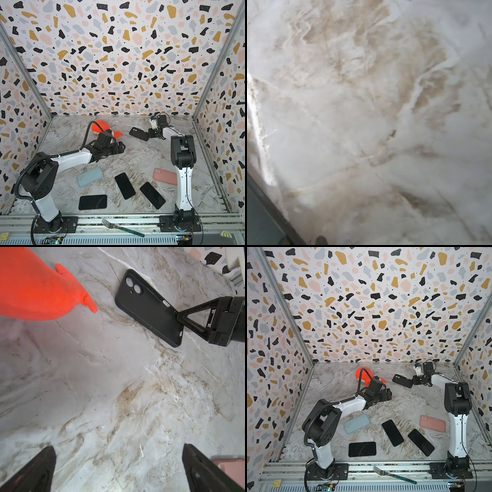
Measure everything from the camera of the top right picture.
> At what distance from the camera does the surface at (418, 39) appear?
120 millimetres
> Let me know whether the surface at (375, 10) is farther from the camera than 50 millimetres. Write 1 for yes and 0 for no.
1
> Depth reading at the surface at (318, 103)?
108 millimetres
